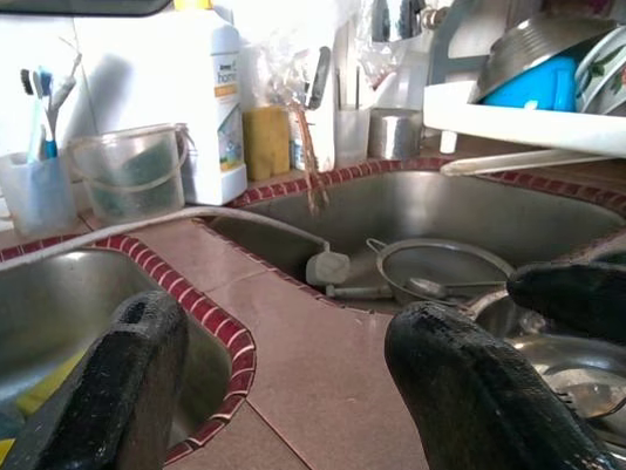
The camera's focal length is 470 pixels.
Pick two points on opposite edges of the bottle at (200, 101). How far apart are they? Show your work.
Actual size ≈ 7.1 cm
Edge pixels: (178, 103), (240, 100)
Size in the image = √((240 − 178)² + (103 − 100)²) = 62 px
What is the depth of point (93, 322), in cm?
51.4
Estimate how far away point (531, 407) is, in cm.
6.3
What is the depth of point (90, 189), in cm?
47.6
